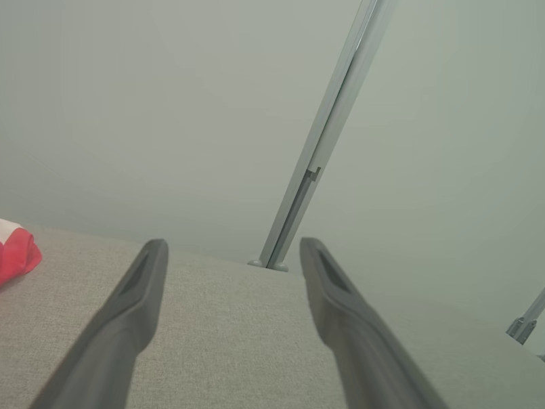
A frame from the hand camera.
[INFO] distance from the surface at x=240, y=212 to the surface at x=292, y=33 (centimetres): 37
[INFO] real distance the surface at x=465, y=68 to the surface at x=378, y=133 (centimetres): 24
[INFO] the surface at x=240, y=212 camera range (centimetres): 75
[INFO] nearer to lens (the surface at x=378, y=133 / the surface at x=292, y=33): surface at x=292, y=33
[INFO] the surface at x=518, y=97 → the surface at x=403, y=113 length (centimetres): 31
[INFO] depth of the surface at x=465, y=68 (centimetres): 79
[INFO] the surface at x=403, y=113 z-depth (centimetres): 79
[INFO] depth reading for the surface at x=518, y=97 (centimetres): 85
